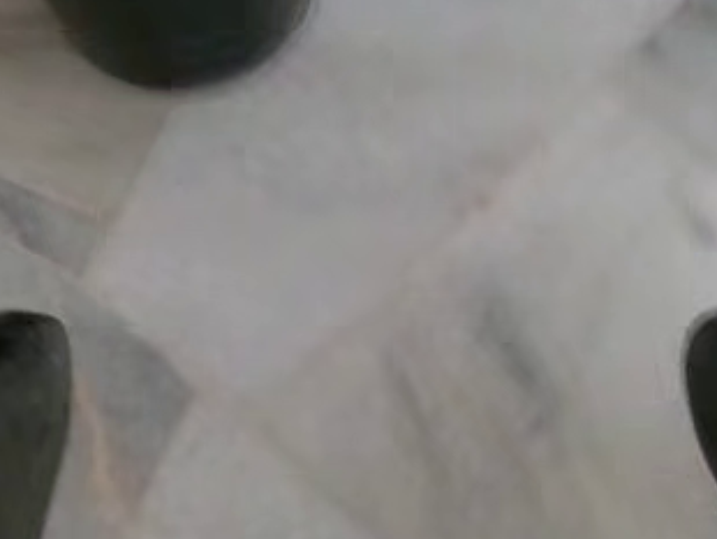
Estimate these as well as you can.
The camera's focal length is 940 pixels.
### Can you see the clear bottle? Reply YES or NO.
NO.

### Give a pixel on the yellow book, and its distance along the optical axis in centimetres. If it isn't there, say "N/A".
N/A

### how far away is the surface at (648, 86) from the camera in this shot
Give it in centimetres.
78.8

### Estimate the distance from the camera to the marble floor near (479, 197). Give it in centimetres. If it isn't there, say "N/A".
74.9

